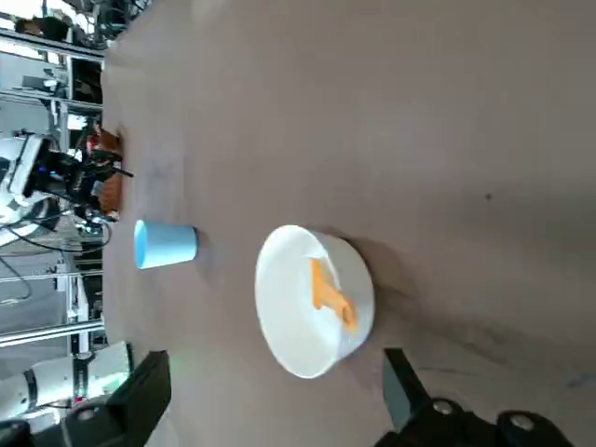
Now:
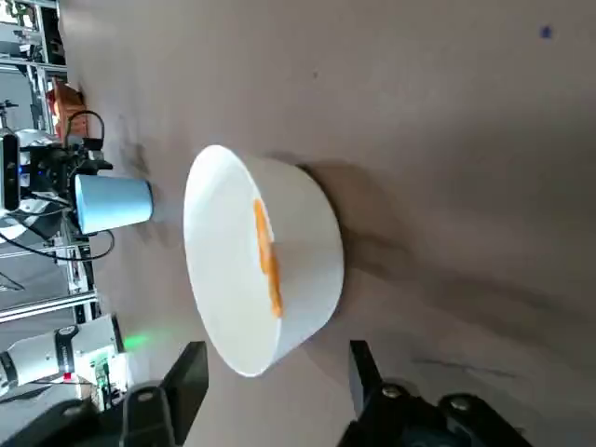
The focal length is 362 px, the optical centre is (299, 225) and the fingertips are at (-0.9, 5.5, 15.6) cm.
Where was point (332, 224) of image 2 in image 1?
[369, 280]
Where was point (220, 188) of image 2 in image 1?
[285, 250]
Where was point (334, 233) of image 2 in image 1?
[370, 286]
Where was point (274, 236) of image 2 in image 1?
[340, 287]
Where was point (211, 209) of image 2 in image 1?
[277, 264]
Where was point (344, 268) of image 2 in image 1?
[375, 310]
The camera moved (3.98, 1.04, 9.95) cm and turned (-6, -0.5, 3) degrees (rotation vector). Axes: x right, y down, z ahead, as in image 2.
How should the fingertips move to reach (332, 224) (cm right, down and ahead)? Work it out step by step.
In image 1: (369, 280)
Lens distortion: small
With the camera's turn undone = (369, 280) rotated by (6, 0.5, -3) degrees = (373, 238)
Shift in x = 373 - 332 = 41 px
Pixels from centre = 373 - 299 = 74 px
Depth = (focal length * move right - pixels from centre * move ahead) / shift = (362 * 3.98 - 74 * 9.95) / 41 = (1440.76 - 736.3) / 41 = 704.46 / 41 = 17.2 cm
Right of the camera = (x - centre x) * depth / focal length = (332 - 299) * 17.2 / 362 = 1.6 cm
Down from the camera = (y - centre y) * depth / focal length = (224 - 225) * 17.2 / 362 = 0.0 cm
Offset = (right, down, depth) - fingertips = (1.6, 0.0, 17.2) - (-0.9, 5.5, 15.6) = (2.5, -5.5, 1.6) cm
Would the fingertips close on that exact spot? no
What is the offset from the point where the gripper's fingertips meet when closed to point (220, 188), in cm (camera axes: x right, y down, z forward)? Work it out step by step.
In image 1: (285, 250)
Lens distortion: small
With the camera's turn undone = (285, 250) rotated by (6, 0.5, -3) degrees = (289, 213)
Shift in x = 289 - 220 = 69 px
Pixels from centre = 289 - 299 = -10 px
Depth = (focal length * move right - pixels from centre * move ahead) / shift = (362 * 3.98 - (-10) * 9.95) / 69 = (1440.76 - (-99.5)) / 69 = 1540.26 / 69 = 22.3 cm
Right of the camera = (x - centre x) * depth / focal length = (220 - 299) * 22.3 / 362 = -4.9 cm
Down from the camera = (y - centre y) * depth / focal length = (188 - 225) * 22.3 / 362 = -2.3 cm
Offset = (right, down, depth) - fingertips = (-4.9, -2.3, 22.3) - (-0.9, 5.5, 15.6) = (-4.0, -7.8, 6.7) cm
Would the fingertips close on that exact spot? no
